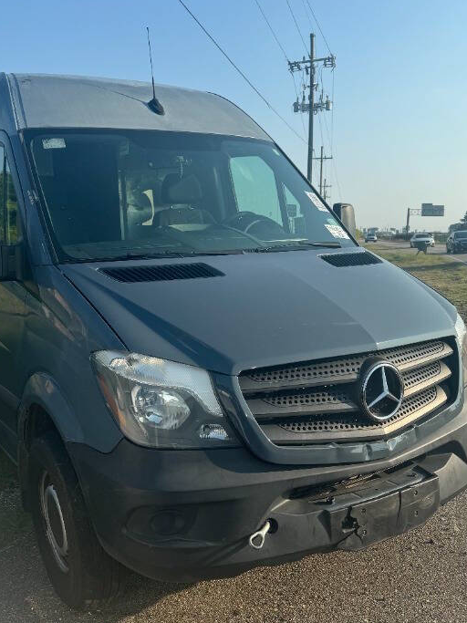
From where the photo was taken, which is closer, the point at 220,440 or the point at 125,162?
the point at 220,440

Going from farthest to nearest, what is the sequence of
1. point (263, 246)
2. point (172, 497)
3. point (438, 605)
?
point (263, 246) → point (438, 605) → point (172, 497)

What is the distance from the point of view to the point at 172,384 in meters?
2.56

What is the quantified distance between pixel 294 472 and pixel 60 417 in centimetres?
99

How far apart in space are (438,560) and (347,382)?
133 cm

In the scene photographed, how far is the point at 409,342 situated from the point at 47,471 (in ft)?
5.45

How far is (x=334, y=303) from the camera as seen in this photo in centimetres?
308

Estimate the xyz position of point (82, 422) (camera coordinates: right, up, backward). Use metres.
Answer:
(-0.59, -0.44, -2.74)

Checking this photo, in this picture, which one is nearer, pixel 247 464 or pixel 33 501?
pixel 247 464

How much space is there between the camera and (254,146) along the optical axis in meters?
4.69

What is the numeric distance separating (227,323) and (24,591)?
1.72 metres

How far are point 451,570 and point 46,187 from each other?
2.73 metres

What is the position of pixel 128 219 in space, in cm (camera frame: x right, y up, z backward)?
(-56, 49, -369)

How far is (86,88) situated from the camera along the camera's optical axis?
4190mm

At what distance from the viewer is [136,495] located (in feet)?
8.15

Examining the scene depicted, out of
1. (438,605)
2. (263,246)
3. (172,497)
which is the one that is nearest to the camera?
(172,497)

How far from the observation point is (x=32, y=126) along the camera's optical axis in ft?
12.2

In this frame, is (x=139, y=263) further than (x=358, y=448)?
Yes

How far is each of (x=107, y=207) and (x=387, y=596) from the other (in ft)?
7.60

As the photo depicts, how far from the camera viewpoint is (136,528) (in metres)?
2.54

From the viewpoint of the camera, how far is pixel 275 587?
3330 millimetres

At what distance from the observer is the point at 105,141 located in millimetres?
3906

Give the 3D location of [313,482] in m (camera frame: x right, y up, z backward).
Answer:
(0.29, -0.64, -2.63)
